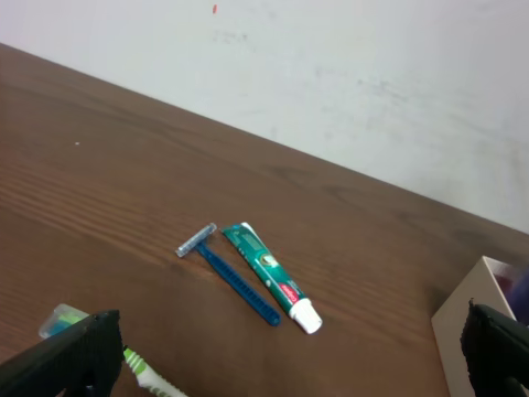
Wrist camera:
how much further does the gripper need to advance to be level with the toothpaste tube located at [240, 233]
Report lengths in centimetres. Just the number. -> 24.6
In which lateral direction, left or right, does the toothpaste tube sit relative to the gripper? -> left
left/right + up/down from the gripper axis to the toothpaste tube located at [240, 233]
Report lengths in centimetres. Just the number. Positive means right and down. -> [-4.7, 12.2]
